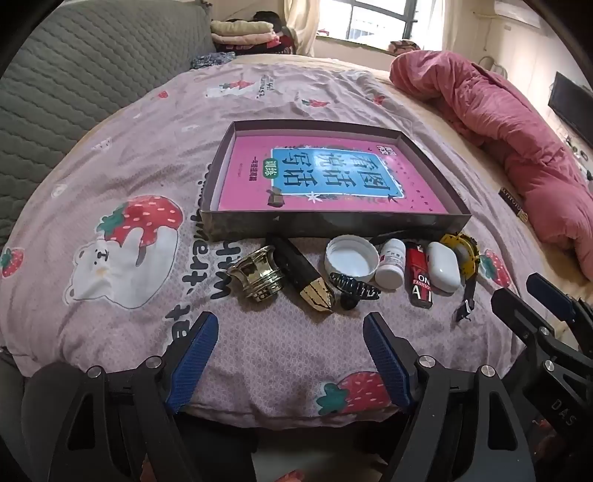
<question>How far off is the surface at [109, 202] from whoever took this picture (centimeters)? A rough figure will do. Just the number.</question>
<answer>23</answer>
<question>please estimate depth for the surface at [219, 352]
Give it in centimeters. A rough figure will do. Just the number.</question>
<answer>16</answer>
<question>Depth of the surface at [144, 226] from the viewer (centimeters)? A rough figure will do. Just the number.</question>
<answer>21</answer>
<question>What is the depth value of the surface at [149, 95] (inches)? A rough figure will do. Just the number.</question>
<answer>20</answer>
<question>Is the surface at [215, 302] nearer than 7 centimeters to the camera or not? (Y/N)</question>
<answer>N.</answer>
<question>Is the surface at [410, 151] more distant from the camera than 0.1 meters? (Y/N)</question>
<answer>Y.</answer>
